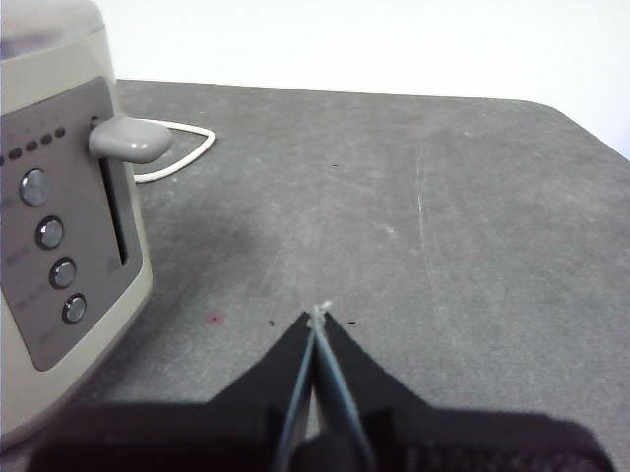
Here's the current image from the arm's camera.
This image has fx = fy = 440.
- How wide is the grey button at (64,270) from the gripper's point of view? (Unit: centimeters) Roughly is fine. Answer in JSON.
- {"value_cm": 1}
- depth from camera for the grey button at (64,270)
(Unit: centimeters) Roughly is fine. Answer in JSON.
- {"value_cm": 19}
